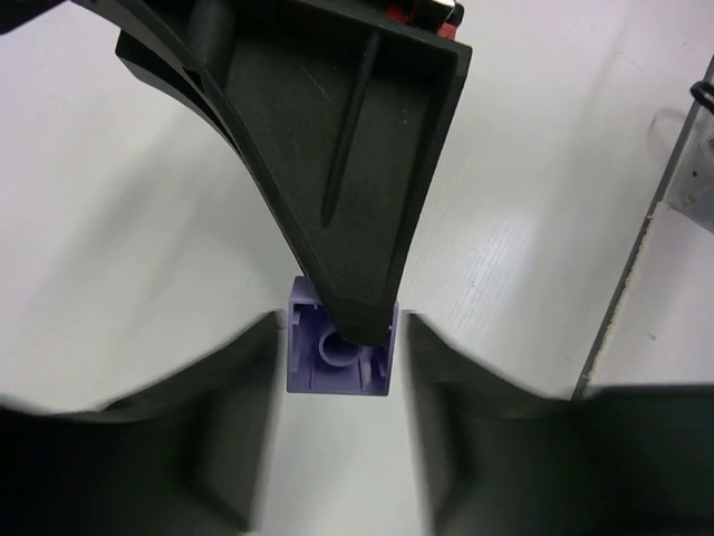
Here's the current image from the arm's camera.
Need depth of the purple brick seen at (318,362) from the camera.
[A] 13.0cm
[B] 20.4cm
Answer: [A]
What depth does the camera see the spot at (192,206) at?
[A] 32.9cm
[B] 54.5cm
Answer: [A]
Is the camera closer to the spot at (59,427) than to the spot at (34,182)?
[A] Yes
[B] No
Answer: [A]
How far from the purple brick seen at (318,362) is the spot at (34,182)?
[A] 17.0cm
[B] 29.8cm
Answer: [B]
i need the depth for the spot at (49,344)
[A] 30.3cm
[B] 14.2cm
Answer: [A]
How long would a straight line from the spot at (49,344) to the spot at (412,254) be?
[A] 15.5cm
[B] 8.8cm
[C] 48.5cm
[D] 27.4cm
Answer: [D]
How far into the scene is the spot at (315,422), counting from the camera?
[A] 70.5cm
[B] 148.9cm
[C] 33.4cm
Answer: [C]
From this vantage point, how far off is the spot at (424,362)?
[A] 20.3cm
[B] 39.0cm
[C] 10.5cm
[D] 75.1cm
Answer: [C]
